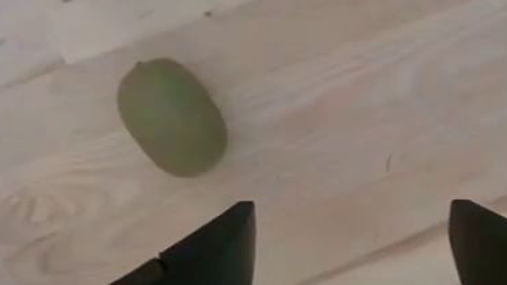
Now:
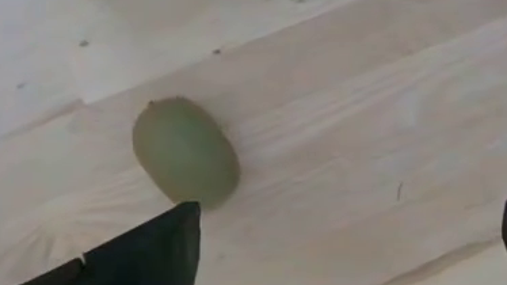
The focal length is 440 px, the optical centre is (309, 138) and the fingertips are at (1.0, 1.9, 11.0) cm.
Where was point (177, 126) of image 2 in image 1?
[164, 90]
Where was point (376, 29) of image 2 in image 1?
out of view
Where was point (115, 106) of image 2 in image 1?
[99, 67]
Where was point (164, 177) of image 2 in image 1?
[151, 142]
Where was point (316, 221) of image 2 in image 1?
[305, 190]
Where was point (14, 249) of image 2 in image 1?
out of view
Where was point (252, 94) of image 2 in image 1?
[243, 58]
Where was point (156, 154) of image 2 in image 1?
[142, 118]
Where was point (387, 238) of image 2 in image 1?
[375, 208]
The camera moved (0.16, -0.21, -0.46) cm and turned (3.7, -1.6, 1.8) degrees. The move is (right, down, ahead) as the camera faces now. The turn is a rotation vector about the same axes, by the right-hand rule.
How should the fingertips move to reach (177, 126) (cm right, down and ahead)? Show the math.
Match in image 1: (164, 90)
Lens distortion: small
Corrected for the turn = (164, 90) rotated by (-3.7, 1.6, -1.8) degrees = (177, 123)
Parallax in y = 123 - 126 = -3 px, too small to triangulate
Depth by eye ≈ 24.7 cm
Right of the camera = (x - centre x) · depth / focal length = (177 - 309) · 24.7 / 440 = -7.4 cm
Down from the camera = (y - centre y) · depth / focal length = (126 - 138) · 24.7 / 440 = -0.7 cm
Offset = (right, down, depth) - fingertips = (-7.4, -0.7, 24.7) - (1.0, 1.9, 11.0) = (-8.4, -2.6, 13.7) cm
Between the fingers? no
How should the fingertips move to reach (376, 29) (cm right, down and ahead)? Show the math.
Match in image 1: out of view, so can't triangulate
Depth by eye ≈ 30.5 cm
Right of the camera = (x - centre x) · depth / focal length = (376 - 309) · 30.5 / 440 = 4.6 cm
Down from the camera = (y - centre y) · depth / focal length = (29 - 138) · 30.5 / 440 = -7.6 cm
Offset = (right, down, depth) - fingertips = (4.6, -7.6, 30.5) - (1.0, 1.9, 11.0) = (3.6, -9.5, 19.5) cm
Between the fingers? no
